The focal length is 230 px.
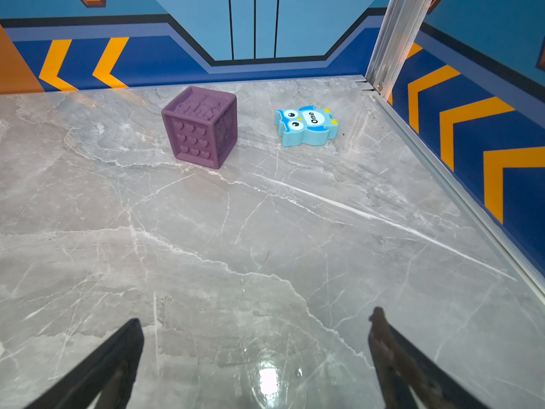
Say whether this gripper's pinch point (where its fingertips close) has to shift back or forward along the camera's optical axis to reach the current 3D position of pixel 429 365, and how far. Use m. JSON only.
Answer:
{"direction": "back", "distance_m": 0.023}

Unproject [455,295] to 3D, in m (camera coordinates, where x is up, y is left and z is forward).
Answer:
(-0.063, -0.136, 0.182)

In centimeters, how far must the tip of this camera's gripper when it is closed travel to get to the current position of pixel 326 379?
8.0

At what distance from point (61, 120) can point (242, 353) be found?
1.163 ft

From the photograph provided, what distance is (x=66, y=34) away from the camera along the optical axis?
31.6cm

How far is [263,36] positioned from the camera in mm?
365

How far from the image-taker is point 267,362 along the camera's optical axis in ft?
0.481

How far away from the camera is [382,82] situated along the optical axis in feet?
1.387

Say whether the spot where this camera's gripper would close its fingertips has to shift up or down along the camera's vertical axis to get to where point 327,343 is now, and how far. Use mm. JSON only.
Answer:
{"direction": "down", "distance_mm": 36}

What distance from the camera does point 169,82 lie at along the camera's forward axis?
1.265ft

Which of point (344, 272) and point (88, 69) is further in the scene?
point (88, 69)

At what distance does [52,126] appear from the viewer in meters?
0.276

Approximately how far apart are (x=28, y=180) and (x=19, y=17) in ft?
0.831

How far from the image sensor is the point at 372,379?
0.480ft

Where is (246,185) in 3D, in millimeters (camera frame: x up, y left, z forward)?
(18, 28, 235)

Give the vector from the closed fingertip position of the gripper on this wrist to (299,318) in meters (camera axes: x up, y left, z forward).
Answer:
(-0.025, -0.025, 0.068)

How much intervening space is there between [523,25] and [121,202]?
0.431m

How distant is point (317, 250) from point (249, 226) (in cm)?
6.2

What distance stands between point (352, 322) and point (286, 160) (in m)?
0.161

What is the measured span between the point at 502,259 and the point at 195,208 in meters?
0.265

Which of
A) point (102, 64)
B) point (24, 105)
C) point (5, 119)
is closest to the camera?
point (5, 119)

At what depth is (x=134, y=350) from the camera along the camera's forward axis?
0.087m

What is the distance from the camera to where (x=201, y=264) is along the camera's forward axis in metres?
0.181

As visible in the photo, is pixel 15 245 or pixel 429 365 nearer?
pixel 429 365

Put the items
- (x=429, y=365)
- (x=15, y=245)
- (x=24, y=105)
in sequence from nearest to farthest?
(x=429, y=365)
(x=15, y=245)
(x=24, y=105)

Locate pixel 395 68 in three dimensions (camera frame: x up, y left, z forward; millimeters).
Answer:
(216, -209, 404)
